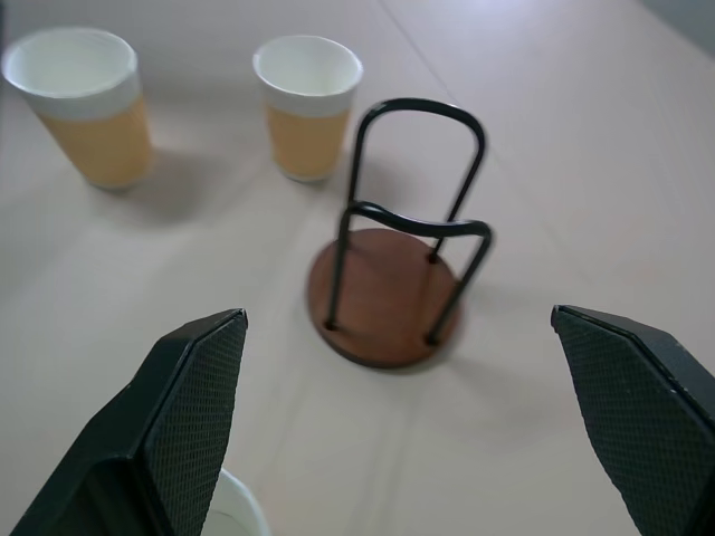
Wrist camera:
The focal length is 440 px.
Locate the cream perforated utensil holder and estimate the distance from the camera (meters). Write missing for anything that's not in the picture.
missing
